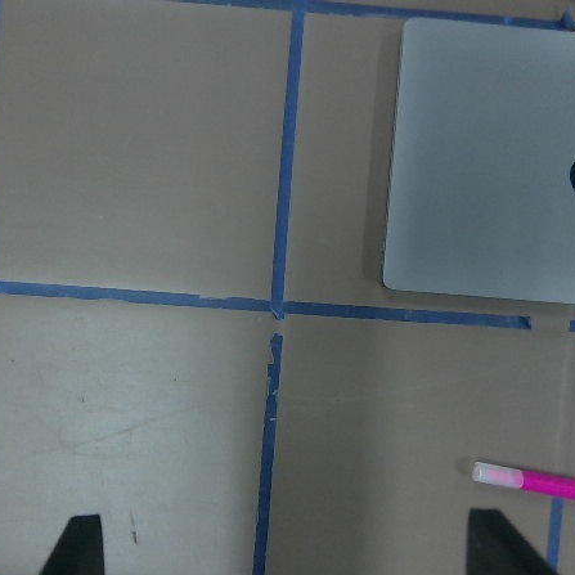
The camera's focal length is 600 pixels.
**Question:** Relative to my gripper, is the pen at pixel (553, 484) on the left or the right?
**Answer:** right

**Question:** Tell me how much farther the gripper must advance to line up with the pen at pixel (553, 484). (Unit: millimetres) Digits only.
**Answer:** 305

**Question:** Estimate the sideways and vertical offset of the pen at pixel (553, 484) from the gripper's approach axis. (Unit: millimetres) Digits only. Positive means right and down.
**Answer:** [243, 115]

